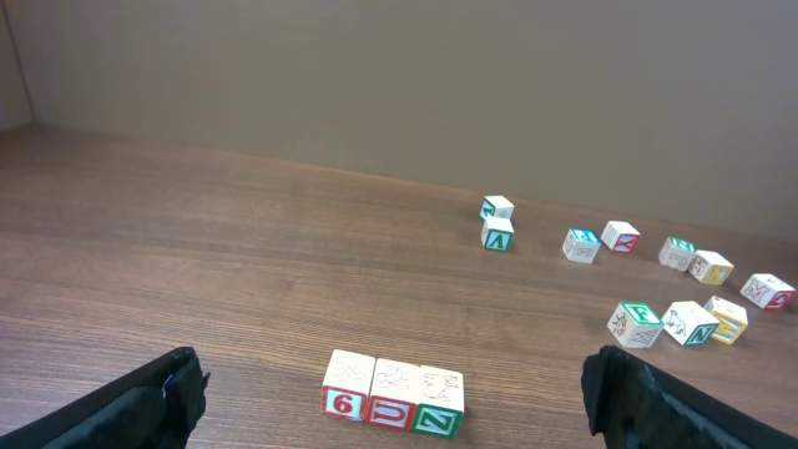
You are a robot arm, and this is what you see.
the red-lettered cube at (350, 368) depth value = 10.5 in
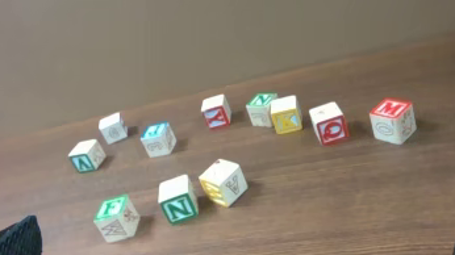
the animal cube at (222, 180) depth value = 15.7 in
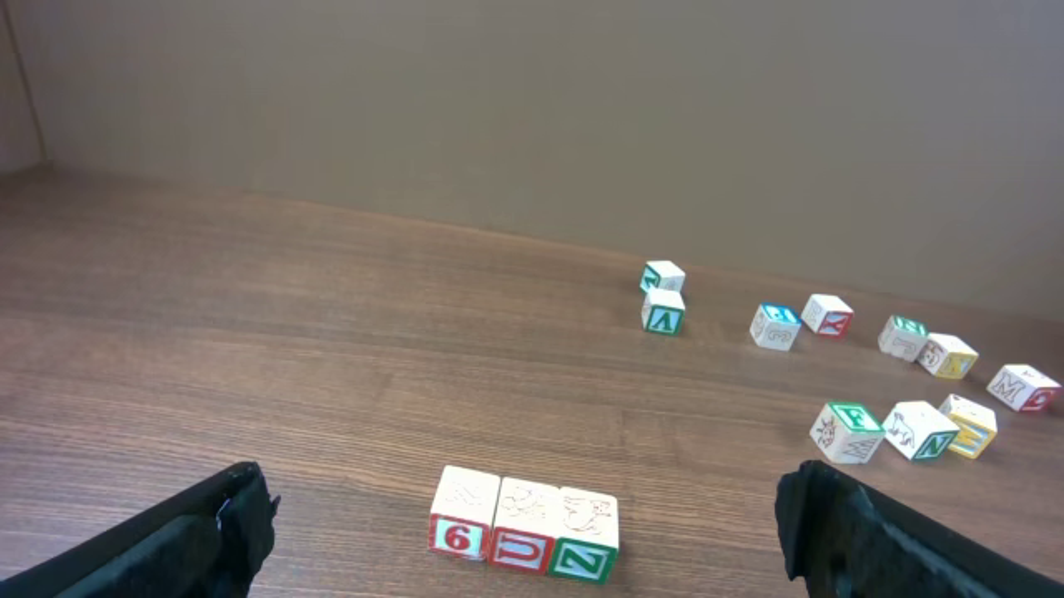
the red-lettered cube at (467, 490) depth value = 10.5 in
